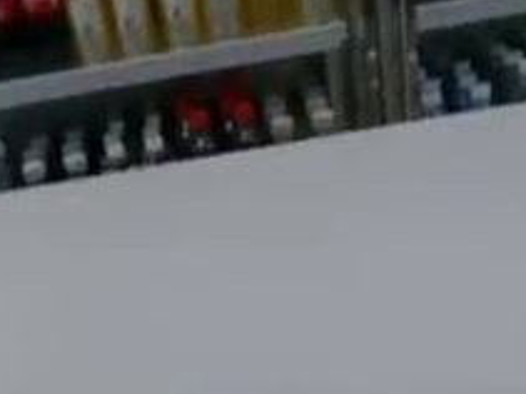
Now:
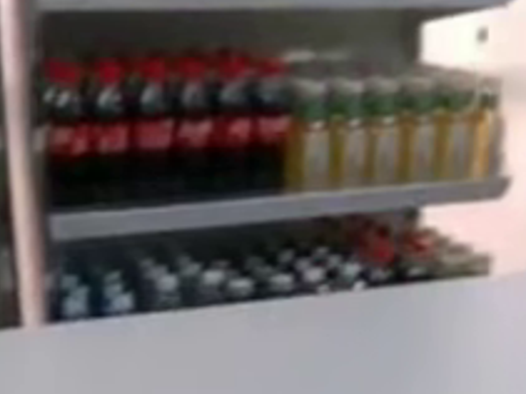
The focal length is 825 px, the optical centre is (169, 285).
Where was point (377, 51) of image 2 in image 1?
out of view
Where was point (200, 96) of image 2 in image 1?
out of view
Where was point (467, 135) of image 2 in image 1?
out of view
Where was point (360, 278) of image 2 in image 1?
out of view
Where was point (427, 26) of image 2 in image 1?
out of view
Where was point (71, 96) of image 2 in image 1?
out of view
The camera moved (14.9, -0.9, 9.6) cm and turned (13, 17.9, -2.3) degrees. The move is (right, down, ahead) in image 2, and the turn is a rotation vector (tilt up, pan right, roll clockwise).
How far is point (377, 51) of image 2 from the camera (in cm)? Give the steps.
Same point in image 1: out of view, so can't triangulate
Depth ≈ 178.0 cm
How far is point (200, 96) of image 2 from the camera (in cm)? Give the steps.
Same point in image 1: out of view, so can't triangulate
Depth ≈ 135.1 cm
